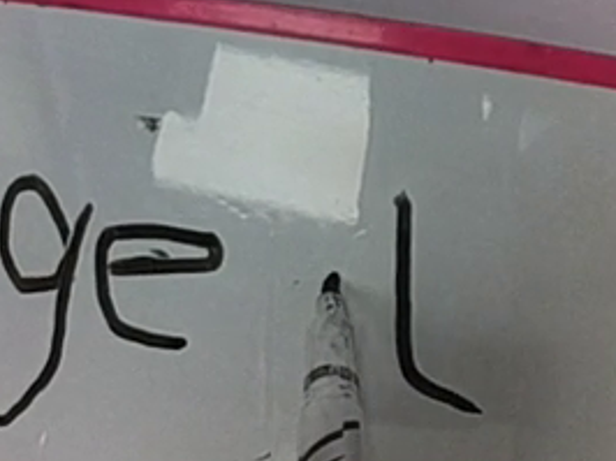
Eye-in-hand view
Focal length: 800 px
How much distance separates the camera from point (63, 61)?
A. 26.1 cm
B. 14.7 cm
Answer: B.
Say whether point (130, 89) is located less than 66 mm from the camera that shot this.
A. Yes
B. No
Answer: B.
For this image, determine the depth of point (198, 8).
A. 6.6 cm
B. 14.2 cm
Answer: B.
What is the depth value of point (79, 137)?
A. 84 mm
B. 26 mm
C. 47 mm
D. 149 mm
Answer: D.
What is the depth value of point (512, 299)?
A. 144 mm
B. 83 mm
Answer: A.
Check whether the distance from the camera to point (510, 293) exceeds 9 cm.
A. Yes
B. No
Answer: A.
